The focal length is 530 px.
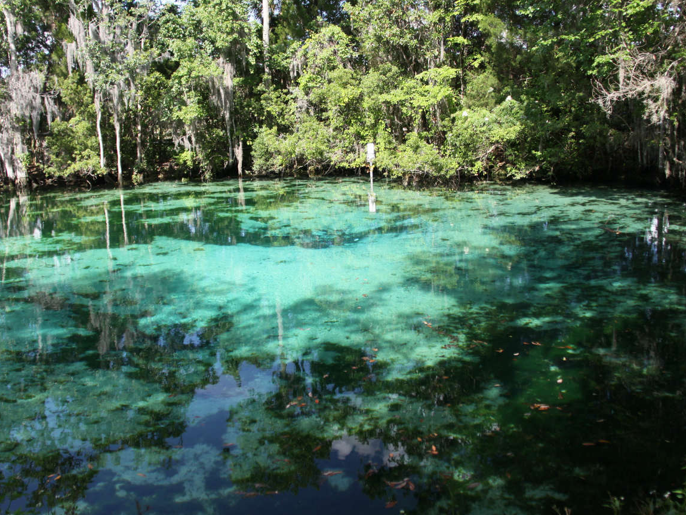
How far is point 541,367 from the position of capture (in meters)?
4.67

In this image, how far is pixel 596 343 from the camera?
5.12 meters

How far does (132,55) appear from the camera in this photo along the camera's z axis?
70.2 ft

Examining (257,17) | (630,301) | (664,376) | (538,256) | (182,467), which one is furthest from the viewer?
(257,17)

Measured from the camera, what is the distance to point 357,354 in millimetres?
5099

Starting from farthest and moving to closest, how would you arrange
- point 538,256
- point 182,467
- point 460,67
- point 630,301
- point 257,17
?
point 257,17, point 460,67, point 538,256, point 630,301, point 182,467

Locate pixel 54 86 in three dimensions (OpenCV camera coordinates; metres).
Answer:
(-12.71, -7.49, 22.81)

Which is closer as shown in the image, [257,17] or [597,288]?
[597,288]

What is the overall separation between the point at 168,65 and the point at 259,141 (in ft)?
22.4

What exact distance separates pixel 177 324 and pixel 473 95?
15.6m

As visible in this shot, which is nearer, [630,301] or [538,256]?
[630,301]

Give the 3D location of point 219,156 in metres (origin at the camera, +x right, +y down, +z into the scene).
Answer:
(-5.78, -4.71, 24.59)

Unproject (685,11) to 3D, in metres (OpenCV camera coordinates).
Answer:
(7.13, -5.14, 11.25)

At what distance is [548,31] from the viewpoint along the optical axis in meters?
15.4

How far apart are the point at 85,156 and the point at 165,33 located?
627 centimetres

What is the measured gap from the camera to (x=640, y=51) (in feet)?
42.4

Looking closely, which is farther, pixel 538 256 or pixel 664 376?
pixel 538 256

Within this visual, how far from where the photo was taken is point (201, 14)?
21090mm

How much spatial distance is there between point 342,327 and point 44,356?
9.97 ft

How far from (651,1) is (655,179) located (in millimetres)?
6426

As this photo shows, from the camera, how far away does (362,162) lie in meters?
20.9

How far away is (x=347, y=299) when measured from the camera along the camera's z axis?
6720 mm

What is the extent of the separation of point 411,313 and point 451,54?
56.2 feet
